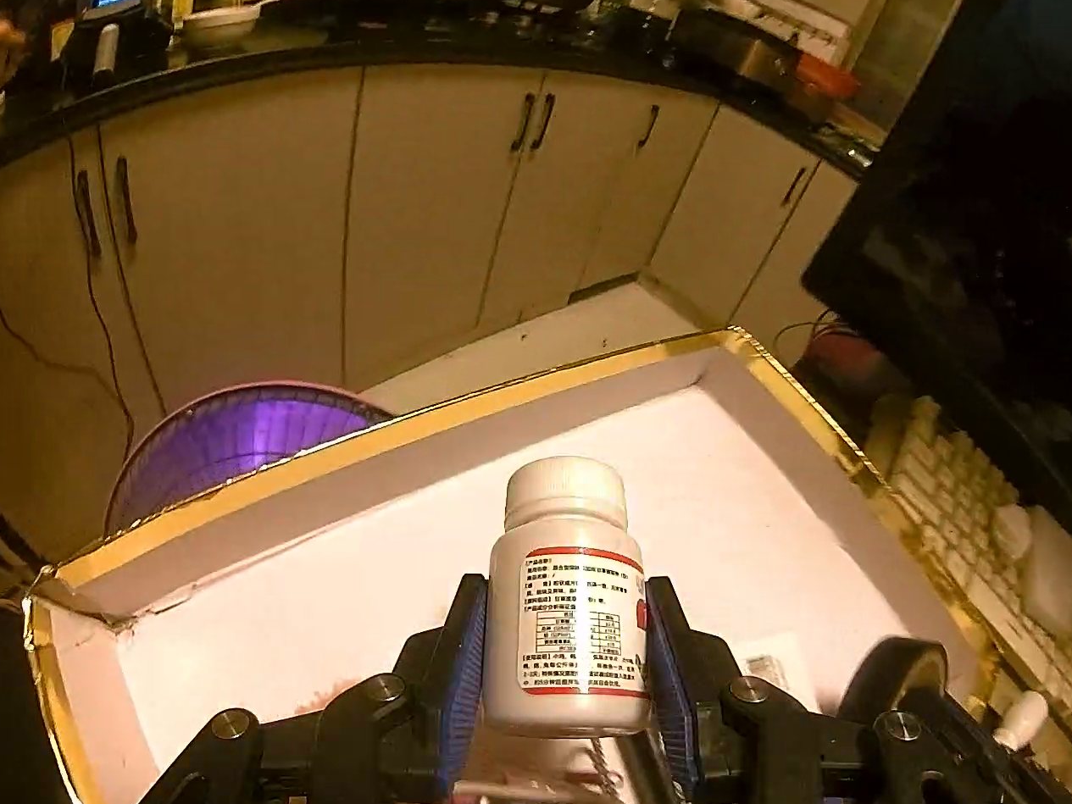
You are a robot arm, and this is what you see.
Is it false or true that the white pill bottle at column 570, row 610 lies on the side of the tape roll opposite the right?
(a) false
(b) true

b

If you numbered the tape roll and the white pill bottle at column 570, row 610 from right to left, which would get number 1: the tape roll or the white pill bottle at column 570, row 610?
(a) the tape roll
(b) the white pill bottle

a

